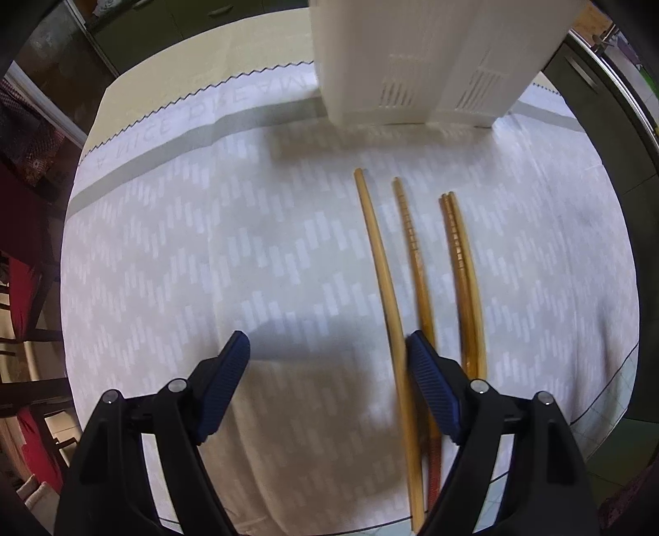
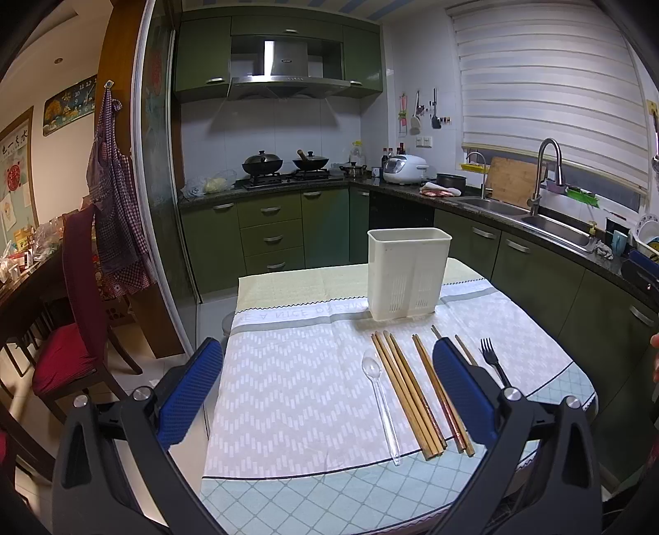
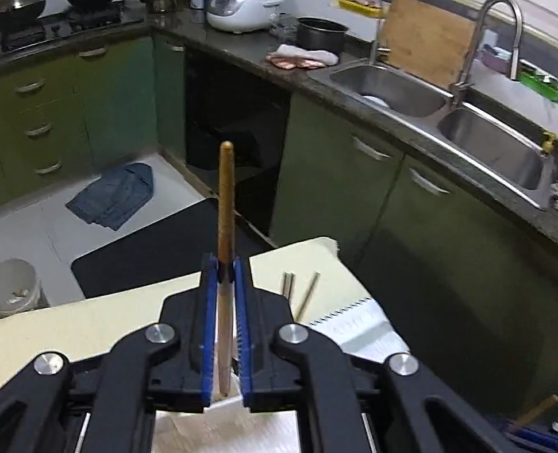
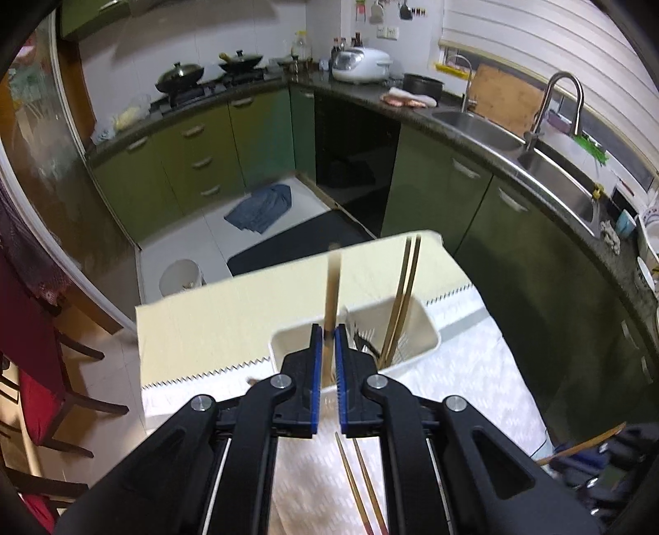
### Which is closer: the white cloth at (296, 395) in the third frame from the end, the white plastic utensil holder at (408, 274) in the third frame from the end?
the white cloth

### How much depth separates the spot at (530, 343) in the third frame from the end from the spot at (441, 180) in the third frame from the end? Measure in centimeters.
approx. 103.3 cm

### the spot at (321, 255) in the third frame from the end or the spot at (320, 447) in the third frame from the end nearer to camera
the spot at (320, 447) in the third frame from the end

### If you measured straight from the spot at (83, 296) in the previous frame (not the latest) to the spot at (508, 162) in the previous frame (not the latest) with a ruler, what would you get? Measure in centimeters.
approx. 162.4 cm

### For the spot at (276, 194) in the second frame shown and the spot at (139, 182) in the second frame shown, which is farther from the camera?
the spot at (276, 194) in the second frame shown

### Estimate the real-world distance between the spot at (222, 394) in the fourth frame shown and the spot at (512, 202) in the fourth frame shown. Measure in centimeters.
approx. 85.0 cm

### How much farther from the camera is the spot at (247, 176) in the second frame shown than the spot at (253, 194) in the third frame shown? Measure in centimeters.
55.2 cm

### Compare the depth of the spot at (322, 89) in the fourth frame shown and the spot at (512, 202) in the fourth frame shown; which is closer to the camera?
the spot at (512, 202) in the fourth frame shown

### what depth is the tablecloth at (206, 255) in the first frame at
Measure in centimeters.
approx. 12.9 cm

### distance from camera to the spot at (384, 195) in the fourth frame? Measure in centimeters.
approx. 114.3 cm

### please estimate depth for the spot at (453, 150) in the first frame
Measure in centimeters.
approx. 14.0 cm

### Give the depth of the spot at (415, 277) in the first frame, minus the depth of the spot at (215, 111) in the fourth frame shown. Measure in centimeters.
-100.7 cm

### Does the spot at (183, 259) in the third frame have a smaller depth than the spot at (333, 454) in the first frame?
no

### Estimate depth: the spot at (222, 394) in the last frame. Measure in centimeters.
approx. 31.4 cm

